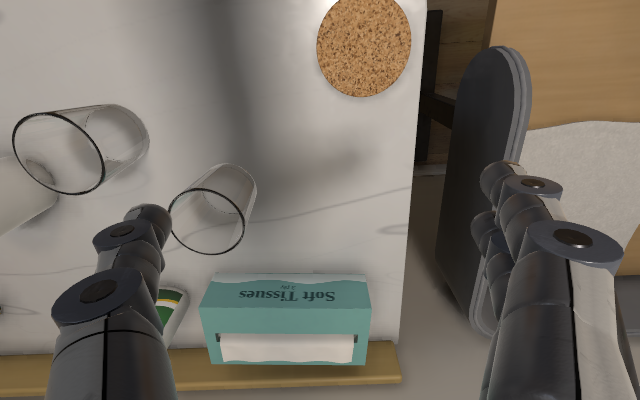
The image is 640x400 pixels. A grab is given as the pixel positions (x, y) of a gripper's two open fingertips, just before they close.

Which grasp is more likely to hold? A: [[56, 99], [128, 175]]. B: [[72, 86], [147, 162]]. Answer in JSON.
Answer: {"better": "A", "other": "slips"}

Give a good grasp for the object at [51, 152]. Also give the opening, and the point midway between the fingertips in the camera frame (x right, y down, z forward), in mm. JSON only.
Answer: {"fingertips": [[50, 104], [109, 185]], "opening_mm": 90, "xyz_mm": [-243, -53, 300]}

